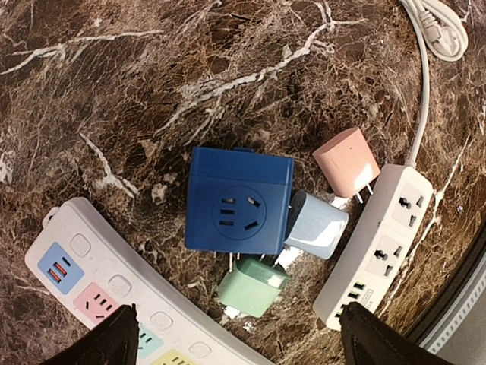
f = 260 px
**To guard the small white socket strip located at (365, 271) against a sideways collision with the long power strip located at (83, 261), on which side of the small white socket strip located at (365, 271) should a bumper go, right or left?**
left

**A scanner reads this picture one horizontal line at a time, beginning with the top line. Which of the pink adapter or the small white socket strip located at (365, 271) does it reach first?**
the pink adapter

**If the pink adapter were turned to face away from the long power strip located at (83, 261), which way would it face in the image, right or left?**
right

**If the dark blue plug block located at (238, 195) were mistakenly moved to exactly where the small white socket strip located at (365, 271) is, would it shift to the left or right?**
right

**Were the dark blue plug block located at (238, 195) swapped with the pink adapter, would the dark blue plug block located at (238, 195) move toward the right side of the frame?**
yes

